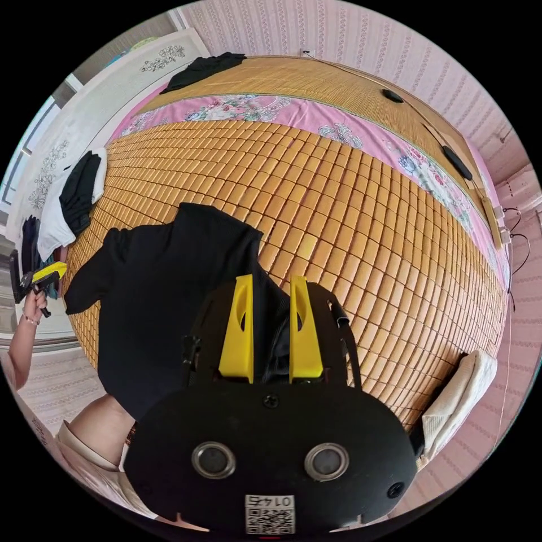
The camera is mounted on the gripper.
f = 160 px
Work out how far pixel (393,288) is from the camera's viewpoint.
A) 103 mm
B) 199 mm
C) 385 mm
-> B)
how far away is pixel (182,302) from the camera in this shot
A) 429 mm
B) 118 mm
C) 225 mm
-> C)
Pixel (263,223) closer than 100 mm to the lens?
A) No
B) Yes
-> A)
